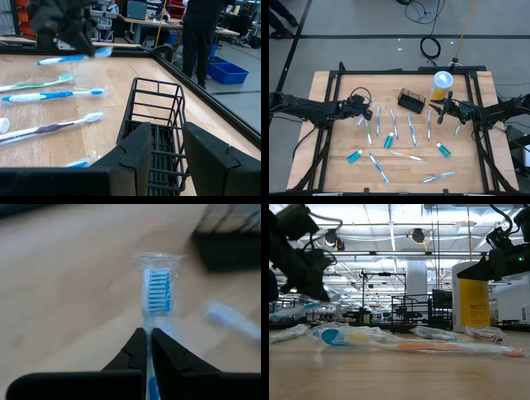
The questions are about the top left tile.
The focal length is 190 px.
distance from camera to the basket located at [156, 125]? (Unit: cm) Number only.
33.1
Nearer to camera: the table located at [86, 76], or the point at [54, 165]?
point at [54, 165]
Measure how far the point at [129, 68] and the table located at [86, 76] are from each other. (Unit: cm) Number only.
14.5
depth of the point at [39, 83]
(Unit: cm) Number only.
44.9
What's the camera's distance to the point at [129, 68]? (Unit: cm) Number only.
59.8
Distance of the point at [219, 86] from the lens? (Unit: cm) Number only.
268.8
